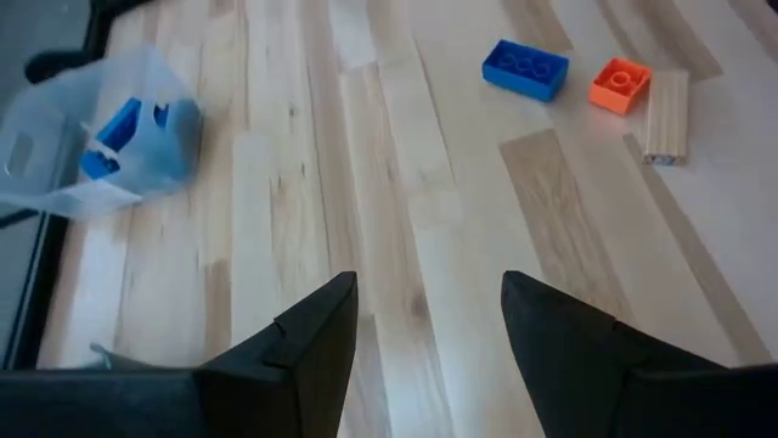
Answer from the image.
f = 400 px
1. If this photo were rotated 180 degrees, would the pale natural-wood rectangular block located at x=665, y=150 end up right of centre?
[A] no
[B] yes
[A] no
2. A scanner reads this picture one horizontal line at a time, beginning with the bottom line. Which of the pale natural-wood rectangular block located at x=665, y=150 or the studded blue plastic block located at x=523, y=68 does it reach first?
[A] the studded blue plastic block
[B] the pale natural-wood rectangular block
[B] the pale natural-wood rectangular block
3. To move the studded blue plastic block located at x=523, y=68 to the centre of the picture, should it be slid right or left?
[A] left
[B] right
[A] left
4. To slide the pale natural-wood rectangular block located at x=665, y=150 away from the studded blue plastic block located at x=523, y=68, which way should I push it, left or right, from the camera's view?
[A] left
[B] right
[B] right
5. If the picture were flipped upside down, would the studded blue plastic block located at x=523, y=68 be below the pale natural-wood rectangular block located at x=665, y=150?
[A] no
[B] yes
[B] yes
